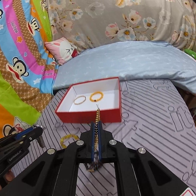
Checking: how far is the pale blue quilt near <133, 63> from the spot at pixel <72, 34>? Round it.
0.93 m

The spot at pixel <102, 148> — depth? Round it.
0.07 m

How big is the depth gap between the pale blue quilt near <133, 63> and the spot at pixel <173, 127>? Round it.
0.32 m

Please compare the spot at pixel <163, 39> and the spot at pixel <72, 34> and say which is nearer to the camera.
the spot at pixel <163, 39>

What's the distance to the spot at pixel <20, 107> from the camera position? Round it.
0.37 m

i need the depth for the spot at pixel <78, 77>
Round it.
0.55 m

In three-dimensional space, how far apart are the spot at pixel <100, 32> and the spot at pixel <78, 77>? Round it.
0.79 m

